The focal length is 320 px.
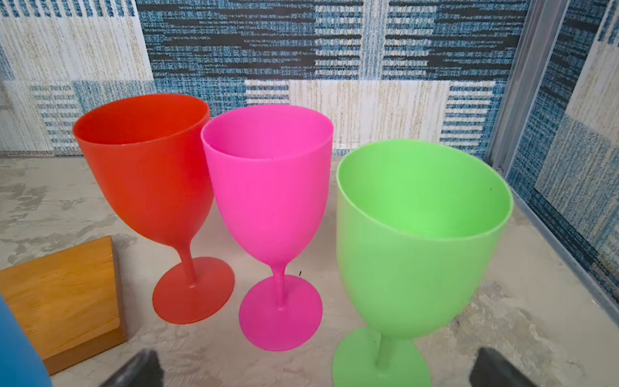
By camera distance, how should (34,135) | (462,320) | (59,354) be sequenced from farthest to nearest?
1. (34,135)
2. (462,320)
3. (59,354)

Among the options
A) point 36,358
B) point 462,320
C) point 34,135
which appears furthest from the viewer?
point 34,135

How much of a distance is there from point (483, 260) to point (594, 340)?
230 millimetres

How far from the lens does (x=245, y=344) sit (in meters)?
0.272

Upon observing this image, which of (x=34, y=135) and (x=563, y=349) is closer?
(x=563, y=349)

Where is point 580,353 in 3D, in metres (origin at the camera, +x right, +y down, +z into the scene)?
(0.223, 0.122, 0.261)

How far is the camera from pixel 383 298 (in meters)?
0.153

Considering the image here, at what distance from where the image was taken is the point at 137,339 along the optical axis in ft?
0.911

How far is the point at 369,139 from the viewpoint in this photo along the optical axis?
0.554 meters

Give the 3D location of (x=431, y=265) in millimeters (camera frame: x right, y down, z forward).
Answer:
(50, 28, 131)

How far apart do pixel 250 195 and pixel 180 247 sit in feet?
0.376

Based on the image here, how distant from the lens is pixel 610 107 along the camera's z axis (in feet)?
1.173

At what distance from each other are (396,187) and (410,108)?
36.3cm

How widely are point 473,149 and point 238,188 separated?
0.504m

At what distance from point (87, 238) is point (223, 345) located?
8.78 inches

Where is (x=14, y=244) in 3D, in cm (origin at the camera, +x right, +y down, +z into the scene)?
(-33.2, 5.4, 37.1)

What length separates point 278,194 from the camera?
0.186 meters

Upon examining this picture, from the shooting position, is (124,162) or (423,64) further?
(423,64)

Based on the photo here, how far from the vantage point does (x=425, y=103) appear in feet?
1.709

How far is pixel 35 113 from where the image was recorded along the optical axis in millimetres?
538

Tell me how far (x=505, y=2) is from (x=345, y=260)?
48.1 cm

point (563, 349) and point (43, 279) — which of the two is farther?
point (43, 279)

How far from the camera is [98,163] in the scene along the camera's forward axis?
20.0 cm
